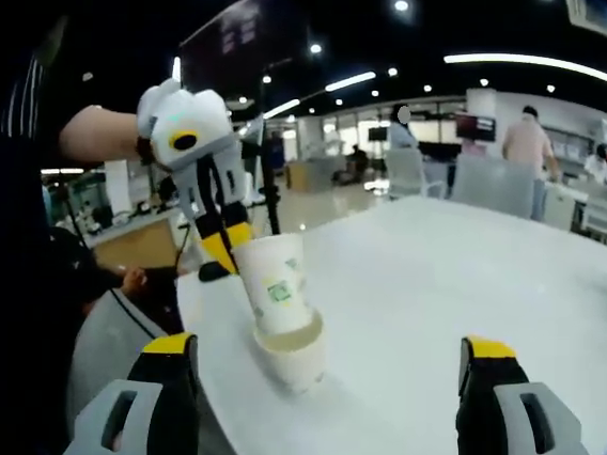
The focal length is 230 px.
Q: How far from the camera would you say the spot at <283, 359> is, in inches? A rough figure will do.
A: 7 inches from the camera.
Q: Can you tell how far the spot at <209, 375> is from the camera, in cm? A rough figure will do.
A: It's roughly 26 centimetres from the lens.
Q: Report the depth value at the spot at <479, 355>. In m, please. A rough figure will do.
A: It's 0.06 metres away.
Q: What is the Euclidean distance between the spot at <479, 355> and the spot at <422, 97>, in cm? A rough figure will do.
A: 626 centimetres or so.
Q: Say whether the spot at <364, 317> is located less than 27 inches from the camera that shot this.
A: Yep
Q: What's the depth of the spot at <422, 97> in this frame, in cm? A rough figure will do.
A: The depth is 448 centimetres.
